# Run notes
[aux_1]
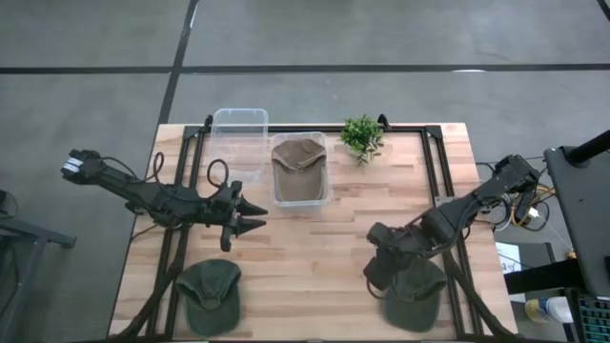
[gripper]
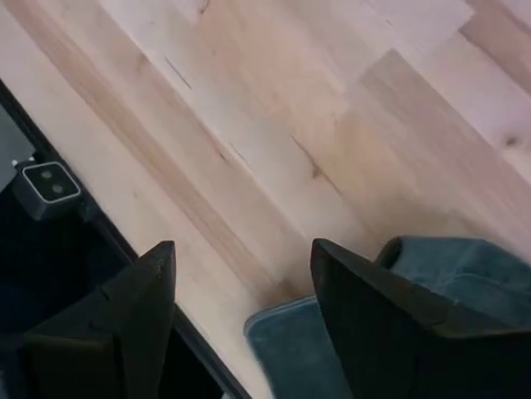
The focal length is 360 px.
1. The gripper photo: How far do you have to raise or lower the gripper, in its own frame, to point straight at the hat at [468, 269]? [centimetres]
Down: 6.7 cm.
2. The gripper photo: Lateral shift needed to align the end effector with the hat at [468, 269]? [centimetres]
Right: 14.9 cm.
